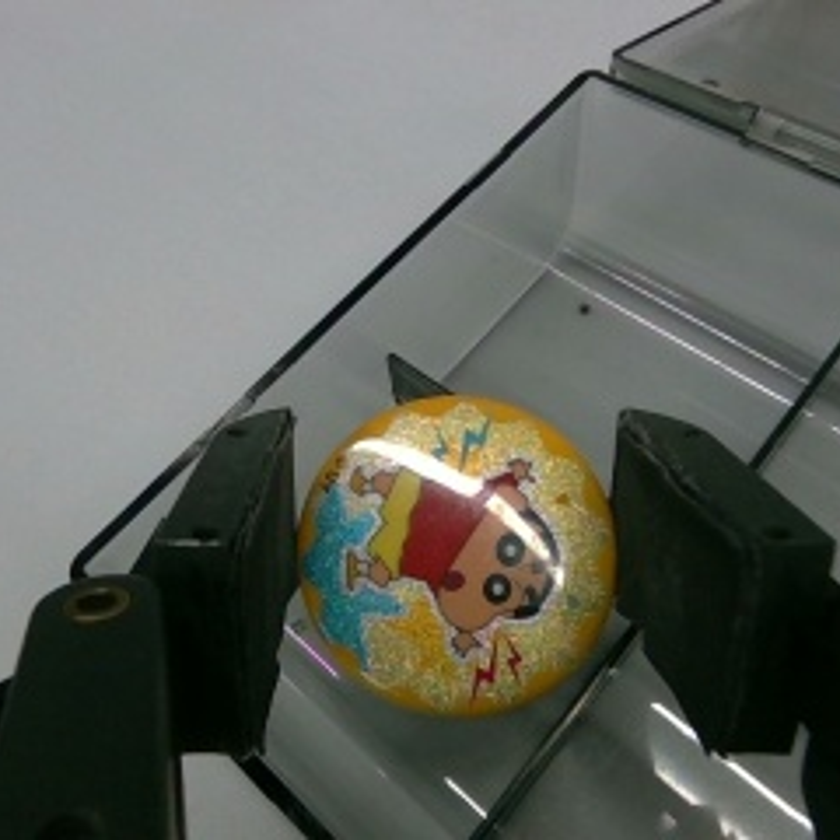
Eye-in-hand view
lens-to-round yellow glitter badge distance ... 9 cm
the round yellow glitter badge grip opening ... 4 cm
